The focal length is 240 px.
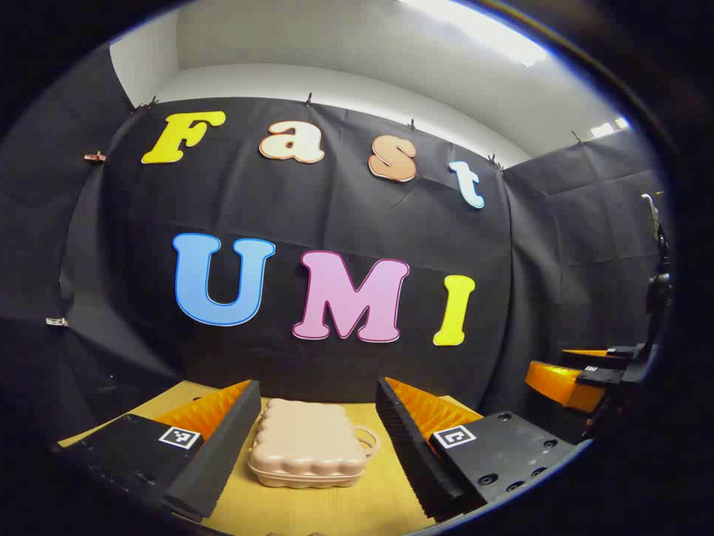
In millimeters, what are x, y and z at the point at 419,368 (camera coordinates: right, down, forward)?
(253, 428, 813)

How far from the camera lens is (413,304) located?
82.1 centimetres

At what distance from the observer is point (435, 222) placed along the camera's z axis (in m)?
0.879

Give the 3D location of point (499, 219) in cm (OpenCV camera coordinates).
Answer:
(69.4, -25.8, 97.8)

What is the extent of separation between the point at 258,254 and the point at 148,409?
699 millimetres

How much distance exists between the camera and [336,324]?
74.4 cm

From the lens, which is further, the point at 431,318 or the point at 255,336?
the point at 431,318

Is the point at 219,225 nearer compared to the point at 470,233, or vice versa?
the point at 219,225

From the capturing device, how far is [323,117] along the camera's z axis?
84.9cm

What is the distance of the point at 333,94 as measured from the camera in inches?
42.61

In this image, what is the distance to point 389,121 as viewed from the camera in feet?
3.040

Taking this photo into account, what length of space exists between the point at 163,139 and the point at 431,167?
1163 mm

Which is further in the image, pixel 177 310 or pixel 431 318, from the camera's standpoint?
pixel 431 318

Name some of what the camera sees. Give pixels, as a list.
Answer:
- small pink suitcase [306,444]
- wooden table [349,506]

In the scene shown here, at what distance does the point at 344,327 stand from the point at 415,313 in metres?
0.261

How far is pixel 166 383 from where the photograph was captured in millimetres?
608

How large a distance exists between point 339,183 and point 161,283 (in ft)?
2.427

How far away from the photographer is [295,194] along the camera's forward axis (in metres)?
0.760
